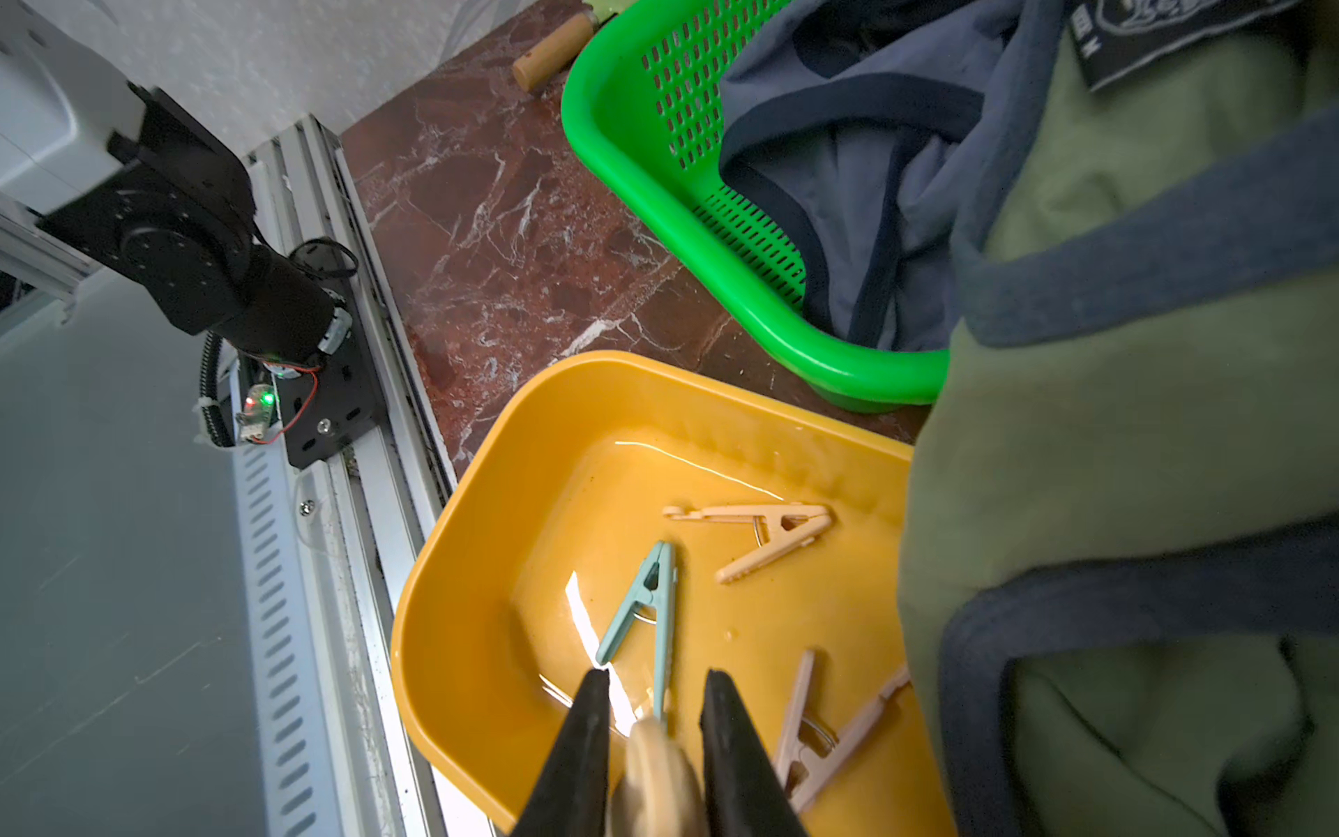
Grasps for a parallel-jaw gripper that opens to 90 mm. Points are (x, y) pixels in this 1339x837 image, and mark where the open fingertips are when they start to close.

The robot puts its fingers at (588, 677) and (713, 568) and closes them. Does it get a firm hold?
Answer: No

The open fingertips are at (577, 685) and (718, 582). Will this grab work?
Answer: No

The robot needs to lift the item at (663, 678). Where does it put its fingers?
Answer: [[614, 582], [702, 658]]

